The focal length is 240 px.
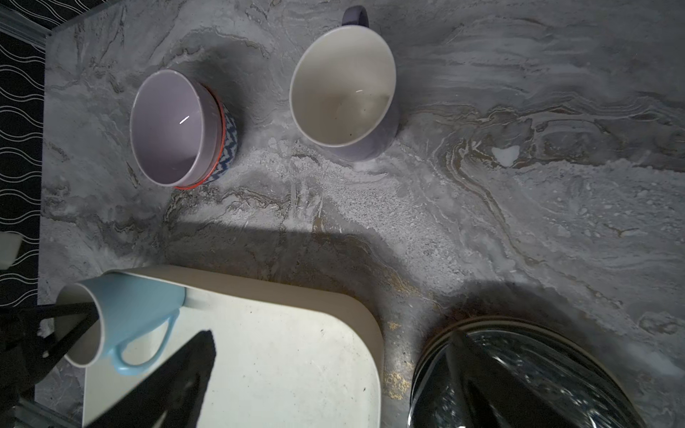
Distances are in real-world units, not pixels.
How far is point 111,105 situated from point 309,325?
1.616ft

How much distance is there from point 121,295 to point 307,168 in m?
0.247

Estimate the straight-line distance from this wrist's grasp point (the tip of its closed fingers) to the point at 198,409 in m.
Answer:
0.048

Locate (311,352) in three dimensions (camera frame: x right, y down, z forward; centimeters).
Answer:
(-2.2, 15.5, 27.5)

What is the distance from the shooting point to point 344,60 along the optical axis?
0.209m

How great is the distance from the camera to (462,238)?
0.749 ft

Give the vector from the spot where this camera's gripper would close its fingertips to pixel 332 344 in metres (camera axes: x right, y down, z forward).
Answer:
(0.003, 0.092, 0.171)

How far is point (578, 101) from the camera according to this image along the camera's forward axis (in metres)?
0.201

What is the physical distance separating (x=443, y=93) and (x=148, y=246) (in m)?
0.456

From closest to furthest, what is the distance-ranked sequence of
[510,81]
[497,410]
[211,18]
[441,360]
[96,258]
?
[497,410], [441,360], [510,81], [211,18], [96,258]

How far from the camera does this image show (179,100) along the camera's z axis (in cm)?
28.4

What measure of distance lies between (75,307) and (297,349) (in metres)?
0.249

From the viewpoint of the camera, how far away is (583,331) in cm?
19.6

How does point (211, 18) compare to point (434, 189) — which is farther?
point (211, 18)

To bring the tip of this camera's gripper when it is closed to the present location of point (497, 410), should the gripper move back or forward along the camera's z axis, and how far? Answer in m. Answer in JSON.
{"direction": "back", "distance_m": 0.024}

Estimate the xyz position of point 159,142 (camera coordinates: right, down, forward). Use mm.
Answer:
(-211, -76, 296)

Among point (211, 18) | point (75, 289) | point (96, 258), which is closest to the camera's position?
point (75, 289)

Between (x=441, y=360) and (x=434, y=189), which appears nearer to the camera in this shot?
(x=441, y=360)

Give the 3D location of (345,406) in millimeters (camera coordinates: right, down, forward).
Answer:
(16, 201, 259)

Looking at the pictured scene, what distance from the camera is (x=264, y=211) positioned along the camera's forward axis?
0.307 metres

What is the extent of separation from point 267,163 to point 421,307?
236 mm

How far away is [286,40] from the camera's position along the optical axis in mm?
303

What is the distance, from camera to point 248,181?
31.7 centimetres

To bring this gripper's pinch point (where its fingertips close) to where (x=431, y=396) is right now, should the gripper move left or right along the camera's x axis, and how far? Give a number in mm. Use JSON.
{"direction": "right", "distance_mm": 83}

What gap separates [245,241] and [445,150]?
25.6 centimetres

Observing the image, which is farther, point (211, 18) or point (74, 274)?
point (74, 274)

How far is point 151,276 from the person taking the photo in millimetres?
265
